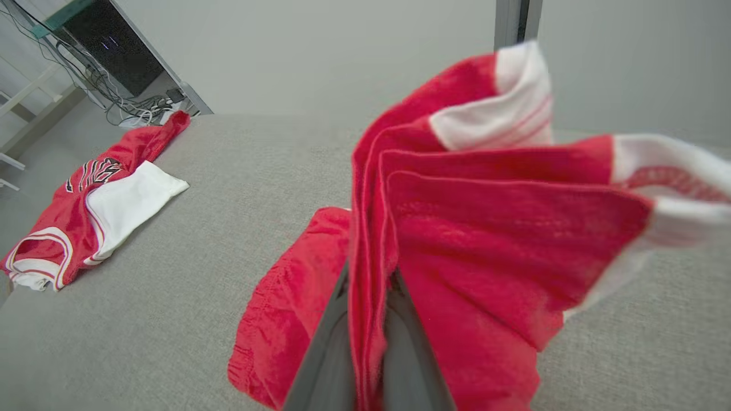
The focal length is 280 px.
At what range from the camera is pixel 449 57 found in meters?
0.532

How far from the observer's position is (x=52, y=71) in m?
1.602

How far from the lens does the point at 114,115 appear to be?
1.446m

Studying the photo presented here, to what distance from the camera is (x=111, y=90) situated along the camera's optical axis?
1385 millimetres

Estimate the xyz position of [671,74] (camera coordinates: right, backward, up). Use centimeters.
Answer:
(46.6, -40.1, 19.8)

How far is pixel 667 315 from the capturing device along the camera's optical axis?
14.8 centimetres

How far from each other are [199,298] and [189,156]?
24.4cm

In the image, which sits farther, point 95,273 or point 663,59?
point 663,59

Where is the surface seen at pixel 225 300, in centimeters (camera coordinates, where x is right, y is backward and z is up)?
(-10.9, -22.0, -7.6)

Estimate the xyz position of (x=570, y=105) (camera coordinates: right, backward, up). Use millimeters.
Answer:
(380, -511, 182)

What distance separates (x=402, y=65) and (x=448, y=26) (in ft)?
0.391

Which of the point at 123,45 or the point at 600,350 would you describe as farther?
the point at 123,45

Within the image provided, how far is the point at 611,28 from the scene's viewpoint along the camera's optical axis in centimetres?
39.3

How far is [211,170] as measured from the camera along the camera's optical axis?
0.348 metres

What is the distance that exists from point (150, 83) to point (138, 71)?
2.88 inches

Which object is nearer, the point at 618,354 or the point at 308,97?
the point at 618,354

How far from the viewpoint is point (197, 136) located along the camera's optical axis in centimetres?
42.7

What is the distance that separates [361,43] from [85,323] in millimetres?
610

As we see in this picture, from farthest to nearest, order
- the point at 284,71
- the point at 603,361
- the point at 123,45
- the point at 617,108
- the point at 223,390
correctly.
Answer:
the point at 123,45
the point at 284,71
the point at 617,108
the point at 223,390
the point at 603,361

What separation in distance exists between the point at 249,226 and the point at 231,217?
3.0 centimetres

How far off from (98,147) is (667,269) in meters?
1.865

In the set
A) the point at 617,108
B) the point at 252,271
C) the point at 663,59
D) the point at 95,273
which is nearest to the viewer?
the point at 252,271

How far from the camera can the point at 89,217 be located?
31.8cm
